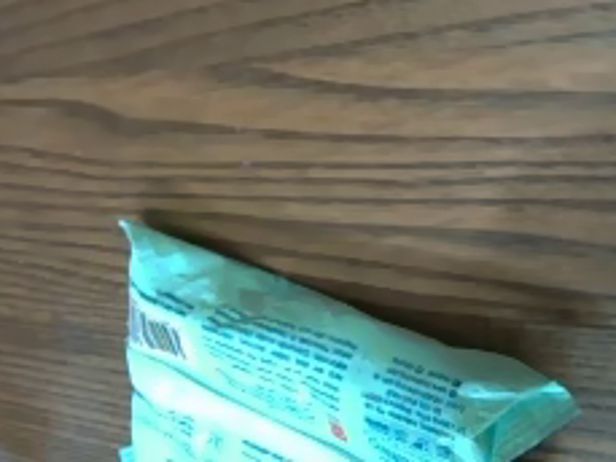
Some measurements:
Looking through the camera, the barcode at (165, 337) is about 9 inches away.
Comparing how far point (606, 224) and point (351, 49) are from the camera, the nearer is point (606, 224).
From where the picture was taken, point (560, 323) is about 7 inches away.
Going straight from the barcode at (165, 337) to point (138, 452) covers 2 inches.
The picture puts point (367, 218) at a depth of 8 inches.
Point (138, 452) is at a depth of 10 inches.
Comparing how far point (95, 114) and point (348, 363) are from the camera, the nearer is point (348, 363).
